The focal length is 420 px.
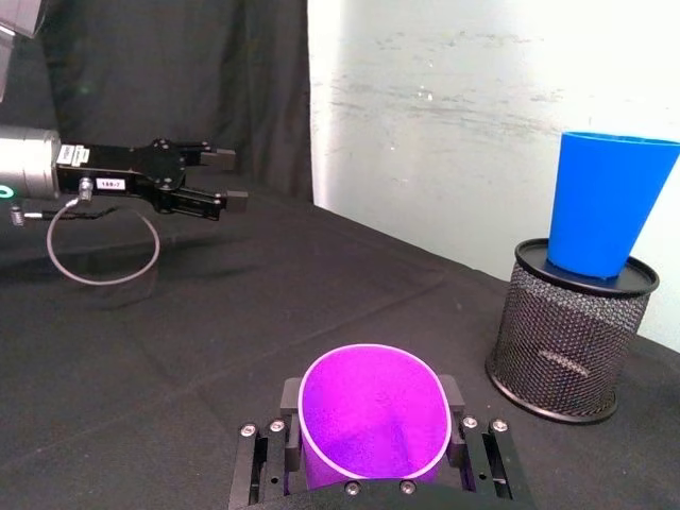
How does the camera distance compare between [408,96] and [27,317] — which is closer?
[27,317]

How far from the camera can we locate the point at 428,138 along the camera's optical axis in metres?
0.86

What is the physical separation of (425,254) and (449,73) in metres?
0.44

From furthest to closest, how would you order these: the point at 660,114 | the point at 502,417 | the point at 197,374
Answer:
the point at 660,114 → the point at 197,374 → the point at 502,417

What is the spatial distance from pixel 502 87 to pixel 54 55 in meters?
0.77

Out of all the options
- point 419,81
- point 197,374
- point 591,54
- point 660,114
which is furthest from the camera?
point 419,81

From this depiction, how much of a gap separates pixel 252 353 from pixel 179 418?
0.08m

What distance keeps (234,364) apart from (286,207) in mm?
419

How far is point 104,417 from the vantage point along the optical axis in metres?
0.25

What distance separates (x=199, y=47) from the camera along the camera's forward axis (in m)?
0.82

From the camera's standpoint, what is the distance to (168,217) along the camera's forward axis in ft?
1.99

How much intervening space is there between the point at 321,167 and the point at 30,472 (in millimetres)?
983

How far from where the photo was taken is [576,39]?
0.62 meters

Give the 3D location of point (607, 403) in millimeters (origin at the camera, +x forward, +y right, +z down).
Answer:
(277, 179, 99)

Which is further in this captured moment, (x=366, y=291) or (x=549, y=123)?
(x=549, y=123)

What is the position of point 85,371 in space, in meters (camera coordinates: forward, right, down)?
(0.287, -0.176, 0.080)

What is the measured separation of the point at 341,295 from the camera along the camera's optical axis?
0.42m

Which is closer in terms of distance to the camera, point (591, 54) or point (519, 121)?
point (591, 54)

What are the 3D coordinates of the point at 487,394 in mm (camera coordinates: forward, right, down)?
(291, 103, 97)

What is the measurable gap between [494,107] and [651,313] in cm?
41.8

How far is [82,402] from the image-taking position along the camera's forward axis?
0.854 ft

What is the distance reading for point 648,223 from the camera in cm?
60.6

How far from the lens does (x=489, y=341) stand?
0.35 m
